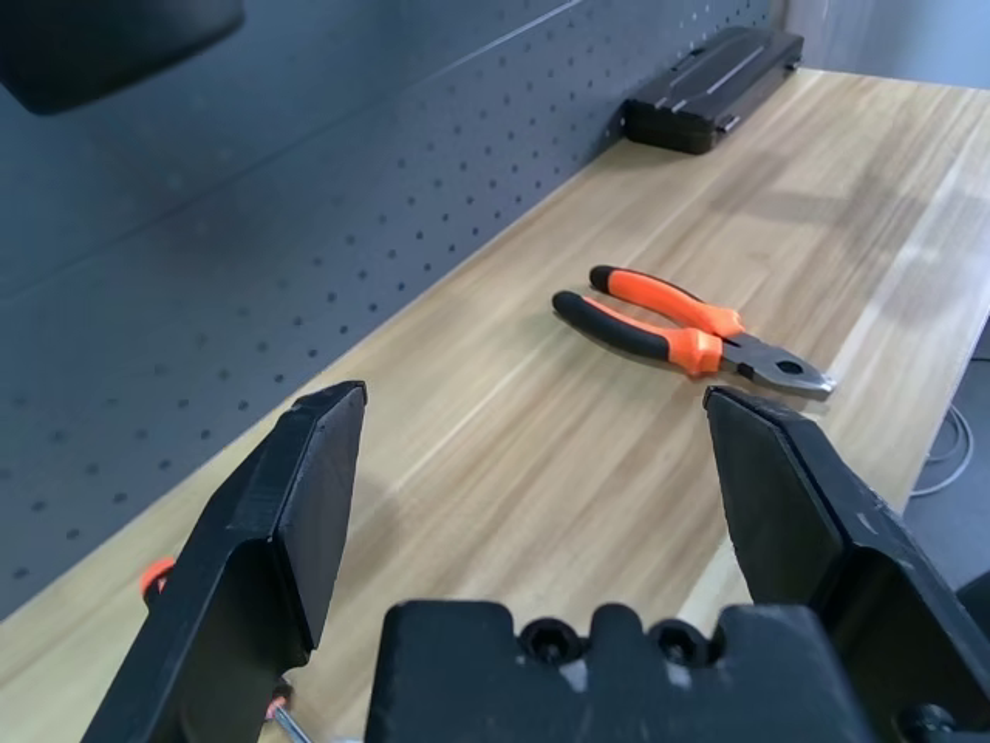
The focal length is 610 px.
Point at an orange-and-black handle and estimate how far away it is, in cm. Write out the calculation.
Pixel: (644, 290)
Endpoints: (591, 269), (745, 331)
Apparent size = √((745 − 591)² + (331 − 269)²) = 166 px
Actual size ≈ 9.9 cm
Distance = focal length × actual size ÷ apparent size = 610 × 9.9 ÷ 166 = 36.4 cm
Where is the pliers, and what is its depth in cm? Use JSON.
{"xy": [713, 344], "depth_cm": 31.5}
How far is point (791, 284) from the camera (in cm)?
35.9
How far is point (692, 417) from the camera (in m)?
0.300
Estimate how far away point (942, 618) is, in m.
0.067
